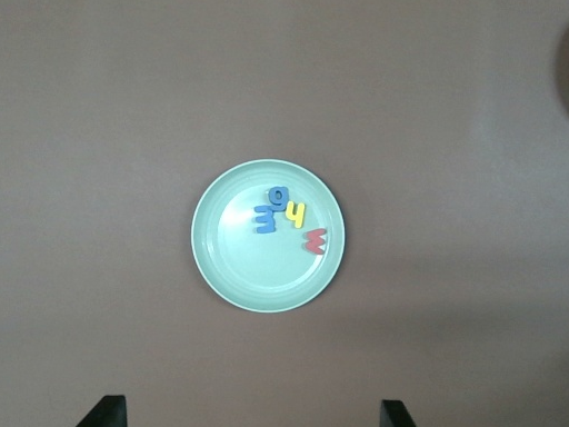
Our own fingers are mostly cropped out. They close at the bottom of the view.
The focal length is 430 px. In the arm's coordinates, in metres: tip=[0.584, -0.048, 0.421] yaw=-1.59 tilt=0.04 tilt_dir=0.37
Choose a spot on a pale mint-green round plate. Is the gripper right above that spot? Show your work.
Pale mint-green round plate: at (263, 272)
Going straight down, the gripper lands at: (279, 289)
Gap right in the image ≈ -0.021 m
Gap up in the image ≈ 0.022 m
Image right, in the arm's axes = (cos(yaw), sin(yaw)) = (cos(-1.59), sin(-1.59)) = (-0.019, -1.000)
Image up, in the arm's axes = (-sin(yaw), cos(yaw)) = (1.000, -0.019)
Move = gap right * image right + gap up * image up = -0.021 * (-0.019, -1.000) + 0.022 * (1.000, -0.019) = (0.022, 0.021) m
New position = tip + move = (0.584, -0.048) + (0.022, 0.021) = (0.606, -0.027) m
Length of the move = sqrt(0.022^2 + 0.021^2) = 0.030 m
Lined up (within 0.02 m)? 0.030 >= 0.02, so no
